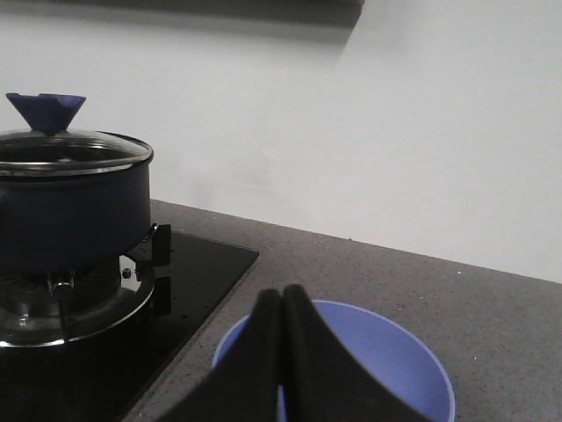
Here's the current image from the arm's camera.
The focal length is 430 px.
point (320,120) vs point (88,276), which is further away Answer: Point (320,120) is the farther one.
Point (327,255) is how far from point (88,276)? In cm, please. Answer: Estimated: 29.5 cm.
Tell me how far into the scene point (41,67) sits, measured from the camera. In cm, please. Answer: 69.4 cm.
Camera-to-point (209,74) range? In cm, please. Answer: Maybe 60.8 cm.
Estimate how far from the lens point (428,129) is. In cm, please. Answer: Around 54.3 cm.
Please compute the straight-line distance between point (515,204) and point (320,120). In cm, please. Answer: About 26.8 cm.
